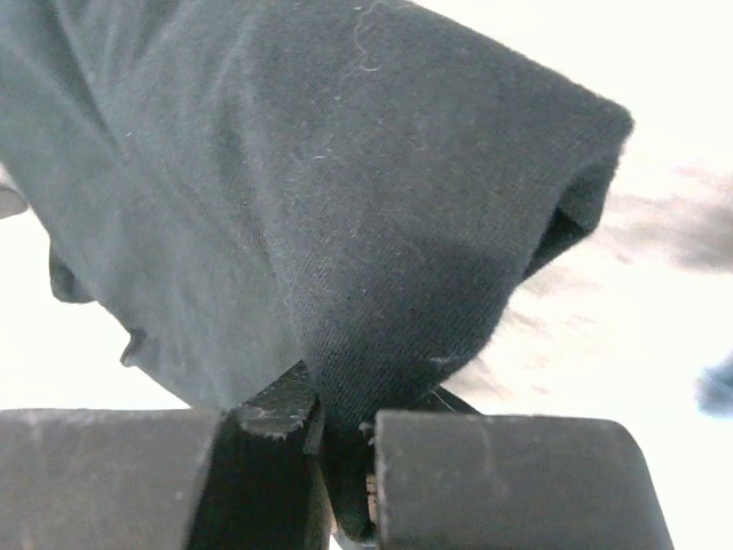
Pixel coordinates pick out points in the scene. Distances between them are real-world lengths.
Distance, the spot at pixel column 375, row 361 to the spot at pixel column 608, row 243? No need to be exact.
Straight-line distance, the spot at pixel column 375, row 361 to the spot at pixel column 608, row 243: 0.11 meters.

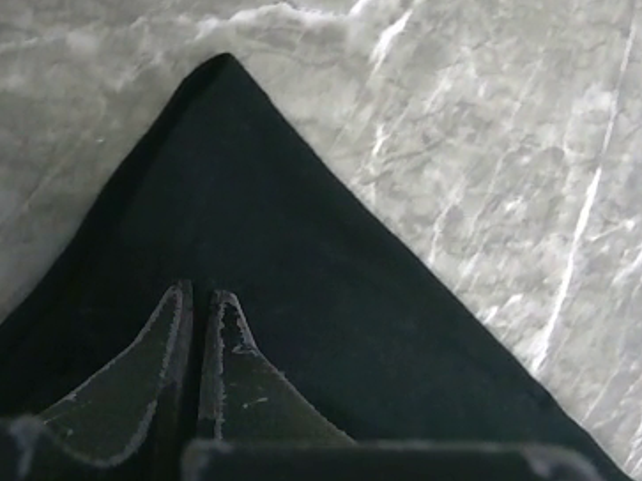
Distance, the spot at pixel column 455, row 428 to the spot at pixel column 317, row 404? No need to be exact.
Straight-line distance, the spot at pixel column 455, row 428 to the spot at pixel column 317, row 404: 0.08 meters.

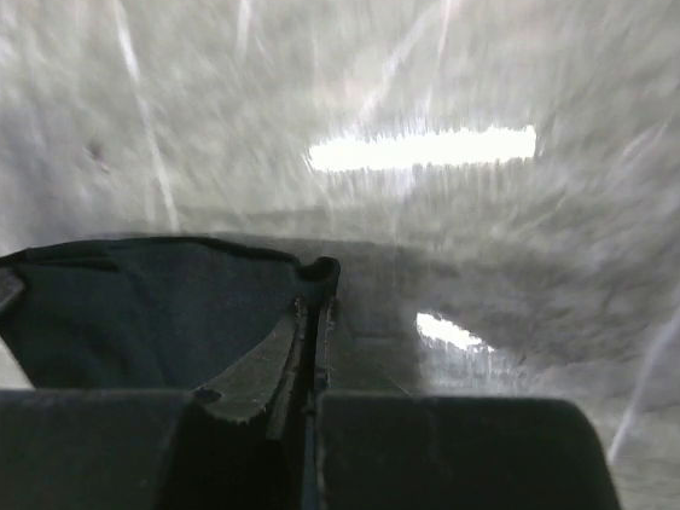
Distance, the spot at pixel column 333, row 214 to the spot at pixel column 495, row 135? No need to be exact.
Straight-line distance, the spot at pixel column 333, row 214 to the spot at pixel column 495, row 135: 0.06 meters.

